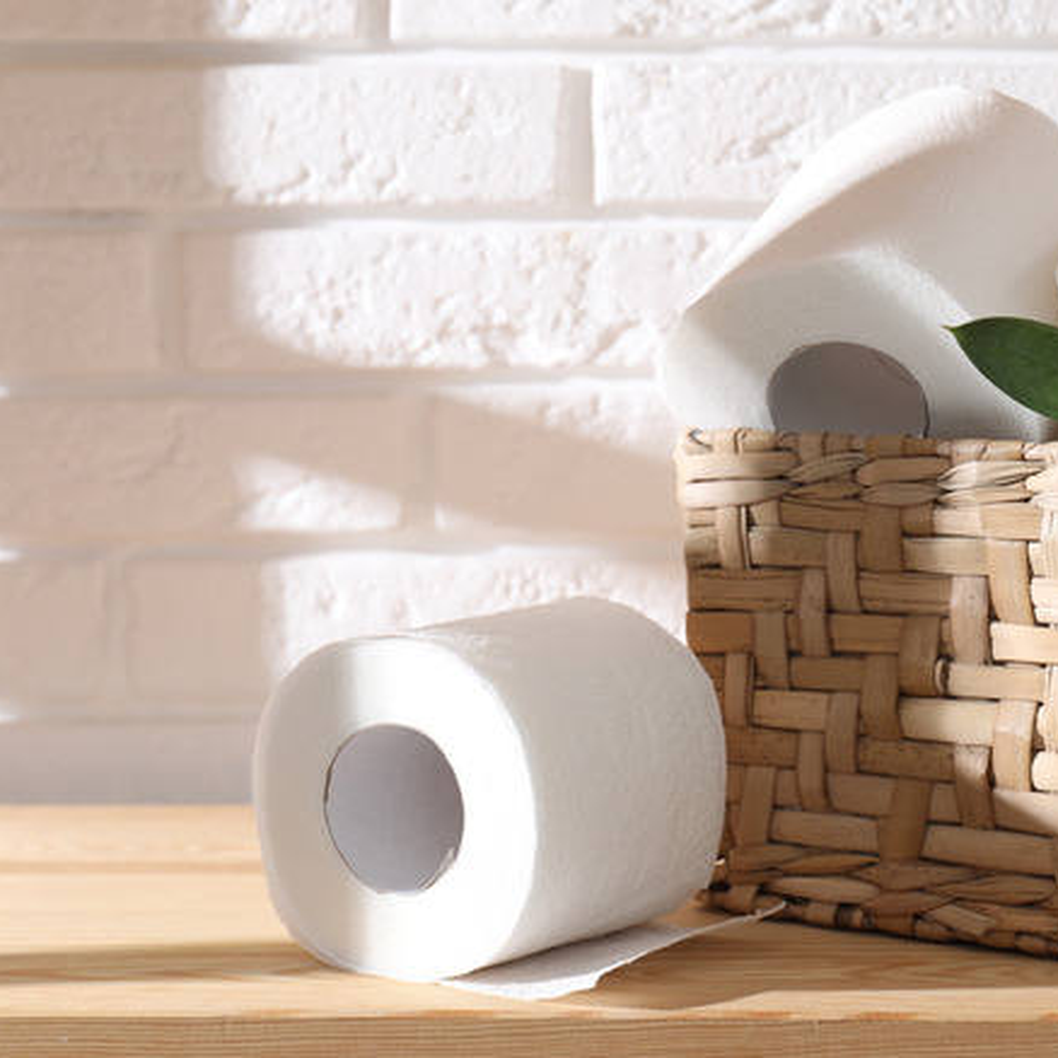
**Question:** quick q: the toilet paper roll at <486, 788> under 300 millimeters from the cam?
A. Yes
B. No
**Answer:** B. No

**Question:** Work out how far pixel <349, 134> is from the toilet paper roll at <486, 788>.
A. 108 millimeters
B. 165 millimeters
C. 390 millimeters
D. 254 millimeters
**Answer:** C. 390 millimeters

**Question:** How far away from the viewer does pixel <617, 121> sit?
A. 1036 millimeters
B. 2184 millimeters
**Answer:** A. 1036 millimeters

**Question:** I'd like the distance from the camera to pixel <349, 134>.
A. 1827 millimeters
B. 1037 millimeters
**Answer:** B. 1037 millimeters

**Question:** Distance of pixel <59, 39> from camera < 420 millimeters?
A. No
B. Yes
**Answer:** A. No

